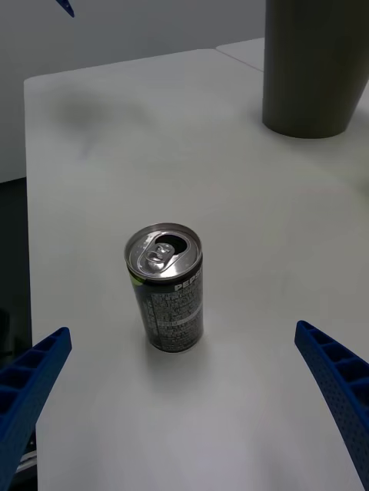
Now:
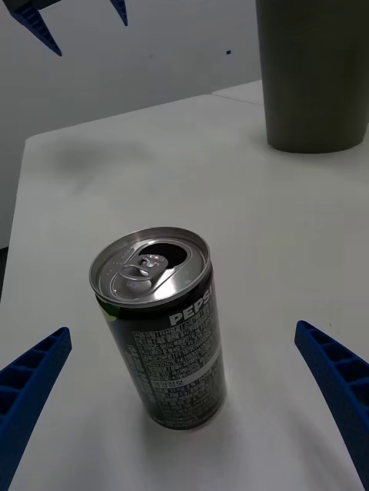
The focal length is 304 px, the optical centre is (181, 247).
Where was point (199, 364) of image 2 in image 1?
[188, 313]
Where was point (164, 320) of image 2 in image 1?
[171, 287]
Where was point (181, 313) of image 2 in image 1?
[181, 284]
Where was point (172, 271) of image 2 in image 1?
[177, 256]
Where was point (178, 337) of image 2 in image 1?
[178, 297]
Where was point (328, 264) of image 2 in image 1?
[291, 245]
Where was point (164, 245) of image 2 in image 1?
[171, 236]
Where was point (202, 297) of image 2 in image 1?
[195, 274]
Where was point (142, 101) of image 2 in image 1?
[144, 44]
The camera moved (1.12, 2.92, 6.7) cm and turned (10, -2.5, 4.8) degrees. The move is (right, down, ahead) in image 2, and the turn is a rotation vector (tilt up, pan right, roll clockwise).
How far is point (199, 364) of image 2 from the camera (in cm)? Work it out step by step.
In image 1: (188, 313)
Lens distortion: small
With the camera's turn undone = (188, 313) rotated by (-10, 2.5, -4.8) degrees = (210, 370)
Disparity in x = 210 − 199 = 11 px
Pixels from centre = 210 − 181 = 29 px
Depth = (focal length × move right − pixels from centre × move ahead) / disparity = (304 × 1.12 − 29 × 6.7) / 11 = (340.48 − 194.3) / 11 = 146.18 / 11 = 13.3 cm
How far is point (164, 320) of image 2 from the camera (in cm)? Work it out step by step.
In image 1: (171, 287)
Lens distortion: small
With the camera's turn undone = (171, 287) rotated by (-10, 2.5, -4.8) degrees = (190, 343)
Disparity in x = 190 − 164 = 26 px
Pixels from centre = 190 − 181 = 9 px
Depth = (focal length × move right − pixels from centre × move ahead) / disparity = (304 × 1.12 − 9 × 6.7) / 26 = (340.48 − 60.3) / 26 = 280.18 / 26 = 10.8 cm
